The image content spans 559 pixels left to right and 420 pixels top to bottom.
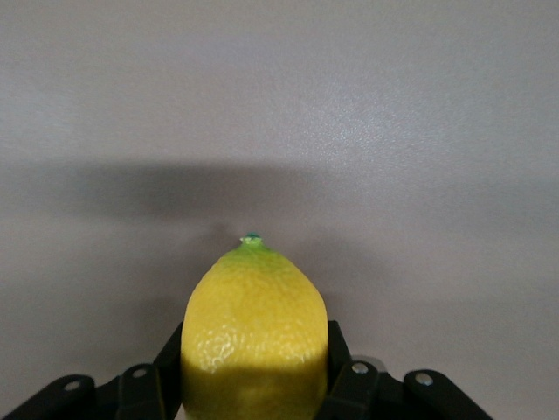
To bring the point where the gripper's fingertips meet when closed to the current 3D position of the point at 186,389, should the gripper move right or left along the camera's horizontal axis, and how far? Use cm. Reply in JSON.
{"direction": "left", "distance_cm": 2.2}

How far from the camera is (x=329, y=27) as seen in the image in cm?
16.4

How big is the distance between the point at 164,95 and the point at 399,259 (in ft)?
0.49

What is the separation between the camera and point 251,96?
0.17 m

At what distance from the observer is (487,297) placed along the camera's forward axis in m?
0.19

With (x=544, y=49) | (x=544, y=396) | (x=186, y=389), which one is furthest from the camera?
(x=544, y=396)

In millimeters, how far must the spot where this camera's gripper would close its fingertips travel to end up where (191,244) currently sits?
59

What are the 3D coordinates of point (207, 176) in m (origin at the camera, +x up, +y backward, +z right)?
(0.018, -0.176, -0.039)

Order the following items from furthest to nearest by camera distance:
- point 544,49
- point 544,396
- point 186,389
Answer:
point 544,396 → point 544,49 → point 186,389

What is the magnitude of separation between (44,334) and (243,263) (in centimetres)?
14.2

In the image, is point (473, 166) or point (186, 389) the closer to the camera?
point (186, 389)

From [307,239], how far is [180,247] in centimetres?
6.9

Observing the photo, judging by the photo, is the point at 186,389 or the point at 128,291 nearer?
the point at 186,389

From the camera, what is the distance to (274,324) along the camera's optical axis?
115 millimetres

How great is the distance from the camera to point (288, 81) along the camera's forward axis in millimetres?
168

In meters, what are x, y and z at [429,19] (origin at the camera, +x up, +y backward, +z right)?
(0.093, -0.163, 0.072)

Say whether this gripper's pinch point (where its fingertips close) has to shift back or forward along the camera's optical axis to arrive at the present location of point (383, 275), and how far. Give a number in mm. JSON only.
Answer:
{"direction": "forward", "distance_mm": 21}

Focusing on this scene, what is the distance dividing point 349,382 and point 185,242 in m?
0.11

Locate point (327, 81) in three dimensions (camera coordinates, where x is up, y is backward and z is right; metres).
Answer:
(0.065, -0.168, 0.023)

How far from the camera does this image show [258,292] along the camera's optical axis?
12.2 cm

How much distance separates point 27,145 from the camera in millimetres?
174

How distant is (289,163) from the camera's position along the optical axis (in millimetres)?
175

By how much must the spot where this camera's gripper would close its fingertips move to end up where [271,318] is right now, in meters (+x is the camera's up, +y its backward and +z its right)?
(0.023, 0.048, 0.007)

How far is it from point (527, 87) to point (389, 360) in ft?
0.53

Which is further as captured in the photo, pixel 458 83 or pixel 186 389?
pixel 458 83

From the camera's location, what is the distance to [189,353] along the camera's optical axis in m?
0.12

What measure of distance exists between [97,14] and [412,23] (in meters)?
0.15
